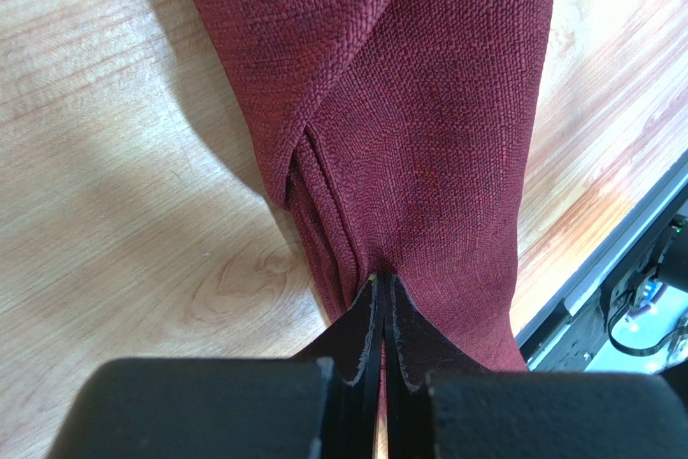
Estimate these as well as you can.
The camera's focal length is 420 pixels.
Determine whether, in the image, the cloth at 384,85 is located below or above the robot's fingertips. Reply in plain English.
In the image, the cloth at 384,85 is above the robot's fingertips.
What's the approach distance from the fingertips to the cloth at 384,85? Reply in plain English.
Estimated 2.5 centimeters.
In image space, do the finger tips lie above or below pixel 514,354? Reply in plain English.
In the image, the finger tips are above pixel 514,354.
